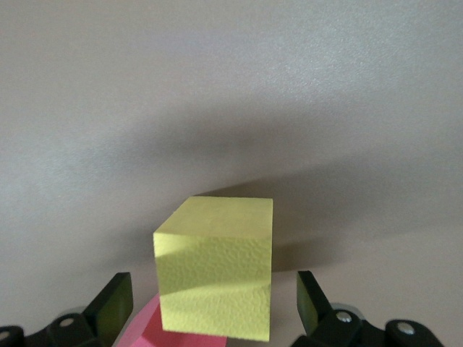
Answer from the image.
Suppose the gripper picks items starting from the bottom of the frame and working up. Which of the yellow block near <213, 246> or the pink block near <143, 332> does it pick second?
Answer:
The yellow block
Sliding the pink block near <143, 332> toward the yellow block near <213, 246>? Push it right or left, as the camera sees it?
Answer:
Right
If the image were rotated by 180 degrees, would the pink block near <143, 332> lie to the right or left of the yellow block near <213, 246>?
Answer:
Right
